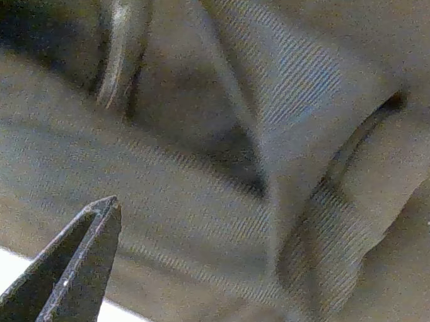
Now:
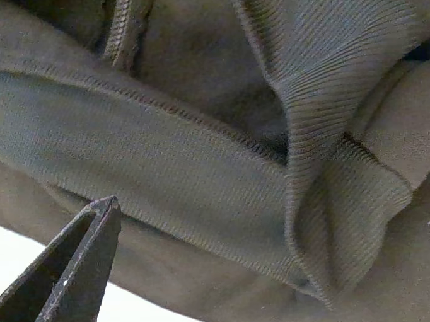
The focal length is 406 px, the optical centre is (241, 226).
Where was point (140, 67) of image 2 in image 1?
[135, 106]
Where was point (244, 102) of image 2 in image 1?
[231, 138]
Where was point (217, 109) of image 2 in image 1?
[207, 145]
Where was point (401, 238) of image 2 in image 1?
[377, 267]
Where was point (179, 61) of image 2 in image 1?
[170, 98]
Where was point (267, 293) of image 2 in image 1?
[256, 315]
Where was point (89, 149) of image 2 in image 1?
[87, 188]
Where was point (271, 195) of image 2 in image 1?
[256, 228]
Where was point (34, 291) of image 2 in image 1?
on the gripper
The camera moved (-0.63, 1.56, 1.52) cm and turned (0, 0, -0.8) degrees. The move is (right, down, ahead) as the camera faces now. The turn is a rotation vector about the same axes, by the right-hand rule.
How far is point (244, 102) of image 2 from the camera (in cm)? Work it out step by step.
Same point in image 1: (231, 138)
Lens distortion: small
With the camera's turn undone = (231, 138) rotated by (0, 0, 0.8) degrees = (232, 138)
Parallax in y = 138 − 102 = 36 px
Pixels from centre = 138 − 226 = -88 px
Depth = (focal length × move down − pixels from centre × move ahead) ÷ parallax = (406 × 1.56 − (-88) × 1.52) ÷ 36 = (633.36 − (-133.76)) ÷ 36 = 767.12 ÷ 36 = 21.3 cm
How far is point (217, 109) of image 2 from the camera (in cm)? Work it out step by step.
Same point in image 1: (207, 145)
Lens distortion: small
With the camera's turn undone = (207, 145) rotated by (0, 0, 0.8) degrees = (208, 145)
Parallax in y = 145 − 109 = 36 px
Pixels from centre = 145 − 226 = -81 px
Depth = (focal length × move down − pixels from centre × move ahead) ÷ parallax = (406 × 1.56 − (-81) × 1.52) ÷ 36 = (633.36 − (-123.12)) ÷ 36 = 756.48 ÷ 36 = 21.0 cm
